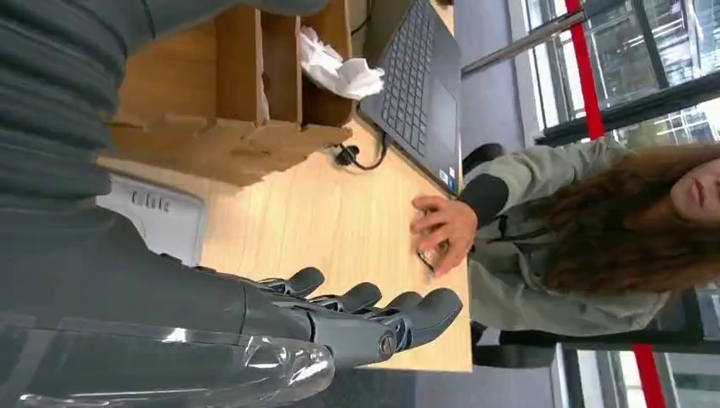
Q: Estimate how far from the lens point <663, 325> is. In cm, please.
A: 91.6 centimeters.
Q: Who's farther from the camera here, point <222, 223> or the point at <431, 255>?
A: The point at <431, 255>.
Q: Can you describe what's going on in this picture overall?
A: A dark robotic hand reaches over a light wooden table, across from a seated person with long brown hair whose hand rests on the tabletop. A laptop and a brown divided box with crumpled white material in it are also on the table. The view is turned on its side, and large windows can be seen behind the person.
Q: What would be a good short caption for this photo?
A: Robot hand and person at a table
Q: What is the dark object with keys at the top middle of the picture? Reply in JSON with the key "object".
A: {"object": "laptop"}
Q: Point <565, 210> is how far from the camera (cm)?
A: 73.2 centimeters.
